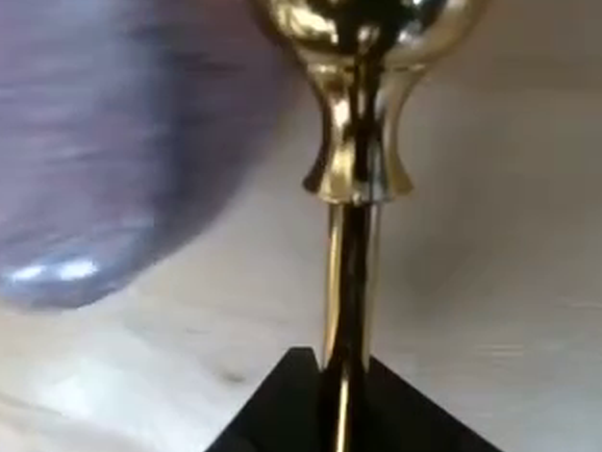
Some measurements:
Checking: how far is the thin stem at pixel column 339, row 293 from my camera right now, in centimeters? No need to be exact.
8 centimeters
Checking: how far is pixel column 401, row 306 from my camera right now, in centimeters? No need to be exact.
11 centimeters
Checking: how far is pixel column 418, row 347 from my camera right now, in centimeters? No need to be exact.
11 centimeters
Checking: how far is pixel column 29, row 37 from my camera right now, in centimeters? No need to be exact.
7 centimeters
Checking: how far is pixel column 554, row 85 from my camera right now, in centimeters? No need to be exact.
9 centimeters
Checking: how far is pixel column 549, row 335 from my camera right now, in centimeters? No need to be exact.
10 centimeters
